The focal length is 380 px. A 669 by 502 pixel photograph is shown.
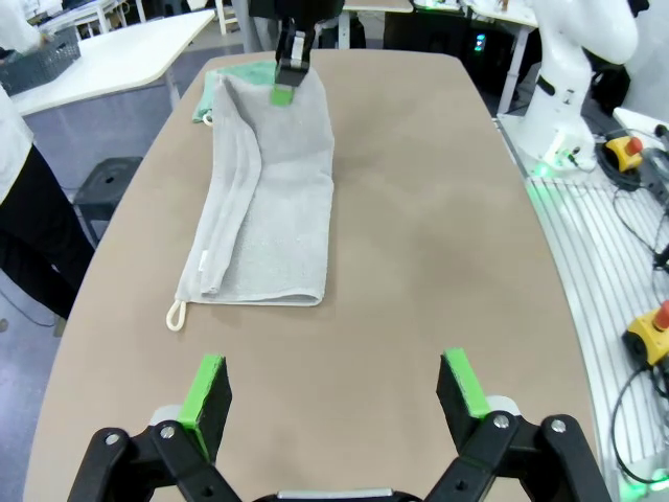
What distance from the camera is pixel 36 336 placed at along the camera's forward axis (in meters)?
1.304

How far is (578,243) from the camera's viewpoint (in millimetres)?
620

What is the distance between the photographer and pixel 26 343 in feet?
4.193

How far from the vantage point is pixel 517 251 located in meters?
0.433

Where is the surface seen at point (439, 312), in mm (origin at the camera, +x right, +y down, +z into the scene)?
(111, 58, 386)

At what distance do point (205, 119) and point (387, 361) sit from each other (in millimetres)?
508

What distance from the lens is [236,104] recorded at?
1.455ft

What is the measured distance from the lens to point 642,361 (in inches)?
17.67

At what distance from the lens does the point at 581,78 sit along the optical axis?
58.1cm

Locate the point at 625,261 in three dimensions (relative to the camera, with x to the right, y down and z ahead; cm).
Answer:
(57.5, 0.9, 59.1)

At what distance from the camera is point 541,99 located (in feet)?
2.171

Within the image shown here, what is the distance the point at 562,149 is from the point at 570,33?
0.255 meters

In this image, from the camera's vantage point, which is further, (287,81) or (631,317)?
(631,317)

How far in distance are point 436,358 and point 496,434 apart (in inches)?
11.02

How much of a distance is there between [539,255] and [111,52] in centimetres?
130.7

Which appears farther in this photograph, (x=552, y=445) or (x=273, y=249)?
(x=273, y=249)
